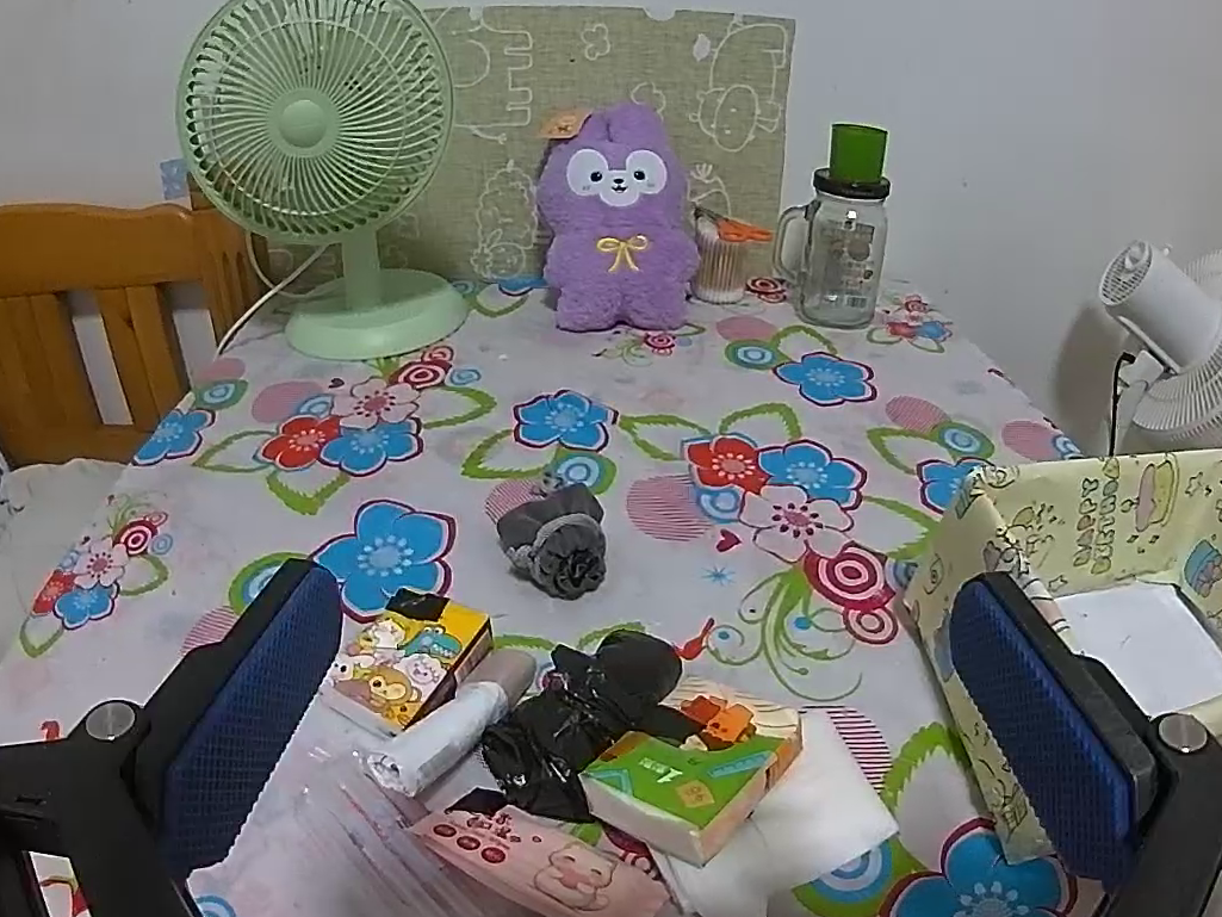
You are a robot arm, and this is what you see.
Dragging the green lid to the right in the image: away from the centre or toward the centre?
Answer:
Away from the centre.
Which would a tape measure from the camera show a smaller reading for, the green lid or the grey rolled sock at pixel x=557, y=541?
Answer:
The grey rolled sock.
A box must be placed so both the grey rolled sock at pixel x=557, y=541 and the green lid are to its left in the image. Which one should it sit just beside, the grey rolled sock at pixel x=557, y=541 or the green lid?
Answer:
The green lid.
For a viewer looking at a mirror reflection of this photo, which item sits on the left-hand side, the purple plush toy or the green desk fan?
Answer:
The purple plush toy.
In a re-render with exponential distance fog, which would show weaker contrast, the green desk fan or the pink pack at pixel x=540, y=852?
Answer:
The green desk fan.
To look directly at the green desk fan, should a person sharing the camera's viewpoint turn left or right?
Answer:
Left.
